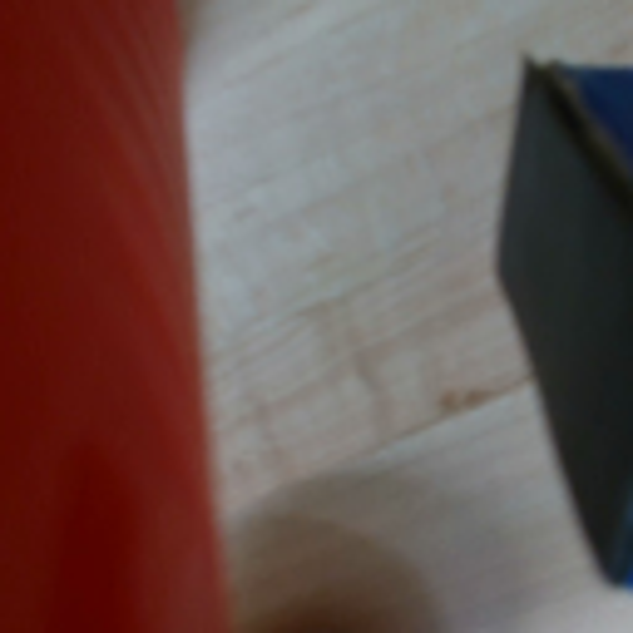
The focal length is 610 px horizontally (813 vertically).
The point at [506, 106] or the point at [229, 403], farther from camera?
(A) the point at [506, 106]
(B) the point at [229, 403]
B
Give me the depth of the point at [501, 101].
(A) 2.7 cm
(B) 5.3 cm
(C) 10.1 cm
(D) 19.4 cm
C
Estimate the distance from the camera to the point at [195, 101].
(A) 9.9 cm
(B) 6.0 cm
A
